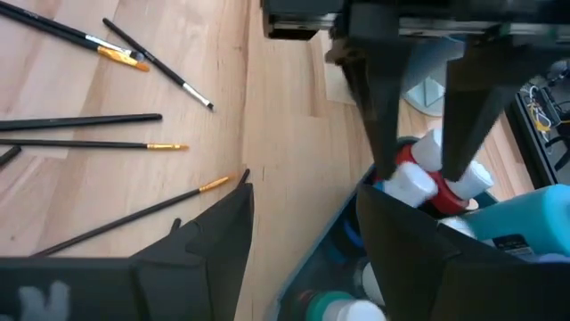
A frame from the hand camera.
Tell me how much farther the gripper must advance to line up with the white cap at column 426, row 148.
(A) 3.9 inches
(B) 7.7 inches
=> A
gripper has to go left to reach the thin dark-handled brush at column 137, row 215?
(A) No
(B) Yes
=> B
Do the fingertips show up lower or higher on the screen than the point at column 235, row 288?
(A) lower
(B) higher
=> B
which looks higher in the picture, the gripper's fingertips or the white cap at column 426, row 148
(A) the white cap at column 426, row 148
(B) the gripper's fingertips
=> A
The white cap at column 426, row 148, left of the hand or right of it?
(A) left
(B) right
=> B
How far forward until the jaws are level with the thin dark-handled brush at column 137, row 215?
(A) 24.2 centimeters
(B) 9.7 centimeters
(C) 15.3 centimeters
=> B
